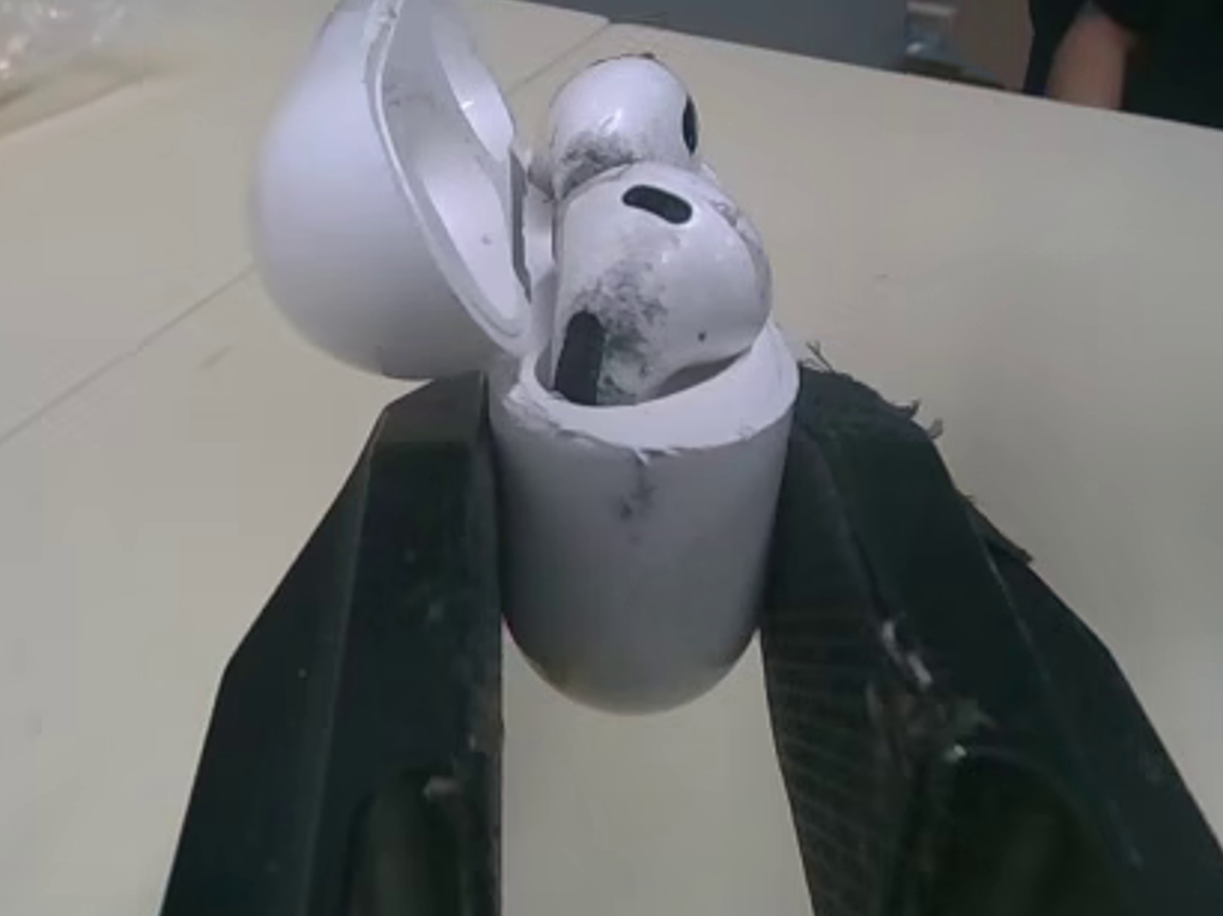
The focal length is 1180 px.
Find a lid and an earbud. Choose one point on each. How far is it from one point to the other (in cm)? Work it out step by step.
Lid: at (389, 180), depth ≈ 7.6 cm
Earbud: at (660, 261), depth ≈ 7.3 cm
Gap in the image plane ≈ 1.8 cm
Depth gap = 7.6 − 7.3 = 0.3 cm
Straight-line distance = √(gap in the image plane² + depth gap²) = √(1.8² + 0.3²) = 1.8 cm
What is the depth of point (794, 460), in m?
0.07
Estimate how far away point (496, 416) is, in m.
0.08
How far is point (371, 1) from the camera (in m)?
0.09
